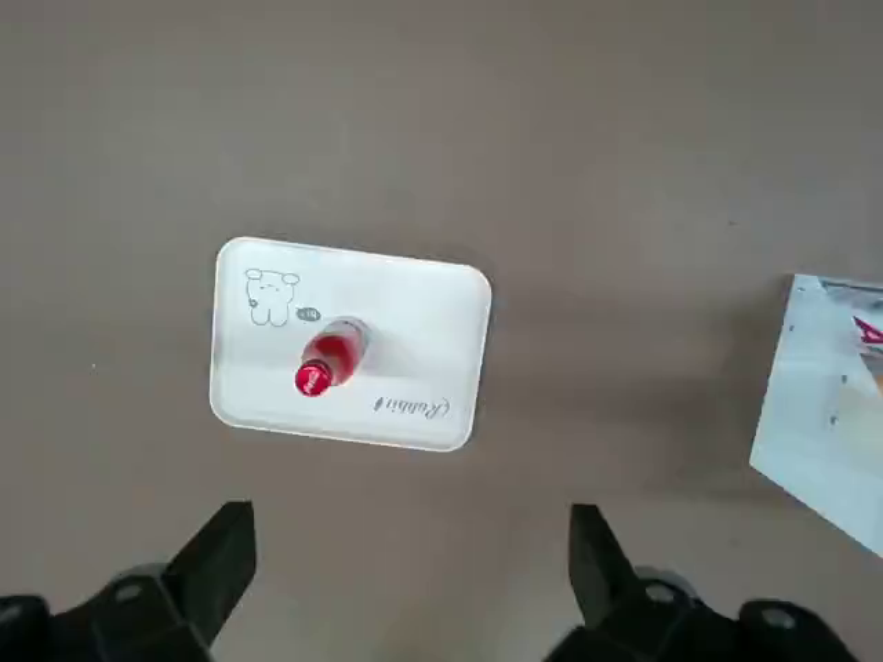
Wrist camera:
In the gripper's forward direction, the gap from the tips to the red cap measures 28.1 centimetres.
Measured against the claw, the red cap lies left.
